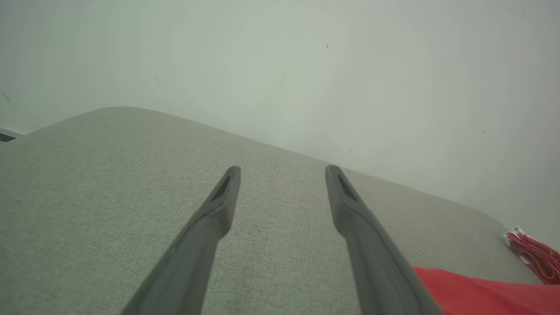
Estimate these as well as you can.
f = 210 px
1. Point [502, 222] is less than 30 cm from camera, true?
no
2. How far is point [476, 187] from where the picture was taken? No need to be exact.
The camera is 74 cm from point [476, 187].
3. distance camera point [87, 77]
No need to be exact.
I'd say 56 cm.
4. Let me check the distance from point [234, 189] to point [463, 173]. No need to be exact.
90 cm or so.
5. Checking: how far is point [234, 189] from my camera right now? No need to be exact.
Estimated at 9 cm.
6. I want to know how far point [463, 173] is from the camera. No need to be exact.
Estimated at 72 cm.
